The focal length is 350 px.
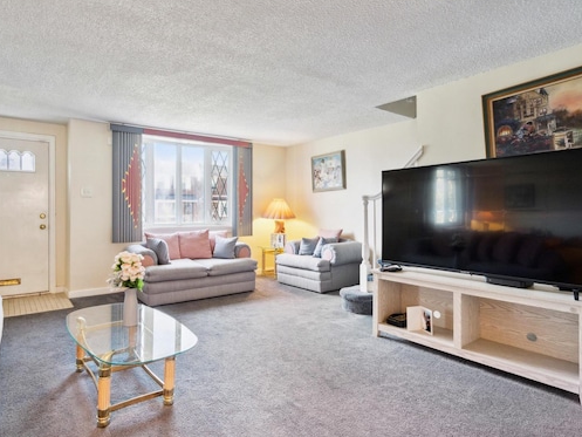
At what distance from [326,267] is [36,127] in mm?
4225

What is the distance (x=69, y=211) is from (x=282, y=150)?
368cm

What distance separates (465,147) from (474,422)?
215cm

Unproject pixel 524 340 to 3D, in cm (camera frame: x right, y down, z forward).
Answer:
(163, 85, 262)

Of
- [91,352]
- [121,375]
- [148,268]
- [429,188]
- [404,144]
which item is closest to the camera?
[91,352]

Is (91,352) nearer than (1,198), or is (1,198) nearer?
(91,352)

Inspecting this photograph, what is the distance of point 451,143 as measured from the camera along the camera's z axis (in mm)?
3244

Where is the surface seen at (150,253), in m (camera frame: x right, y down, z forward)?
(-1.69, 0.42, 4.09)

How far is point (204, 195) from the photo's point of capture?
18.9 ft

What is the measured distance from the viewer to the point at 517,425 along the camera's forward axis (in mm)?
1904

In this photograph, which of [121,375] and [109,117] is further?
[109,117]

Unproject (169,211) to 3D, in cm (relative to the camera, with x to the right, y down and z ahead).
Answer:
(-192, -11, 537)

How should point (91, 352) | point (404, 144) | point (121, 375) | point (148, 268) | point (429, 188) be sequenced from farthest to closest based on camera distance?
point (404, 144) → point (148, 268) → point (429, 188) → point (121, 375) → point (91, 352)

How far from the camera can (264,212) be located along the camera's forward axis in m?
6.20

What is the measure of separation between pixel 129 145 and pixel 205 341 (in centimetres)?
308

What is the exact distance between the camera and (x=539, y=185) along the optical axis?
2.33 metres

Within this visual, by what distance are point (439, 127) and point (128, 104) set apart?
321 centimetres

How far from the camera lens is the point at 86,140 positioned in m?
4.37

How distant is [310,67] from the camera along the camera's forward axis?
289 cm

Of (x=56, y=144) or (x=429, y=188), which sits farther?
(x=56, y=144)

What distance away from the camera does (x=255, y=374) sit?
7.77ft

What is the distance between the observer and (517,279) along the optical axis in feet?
7.90

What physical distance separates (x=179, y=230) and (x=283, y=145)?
2.44 metres
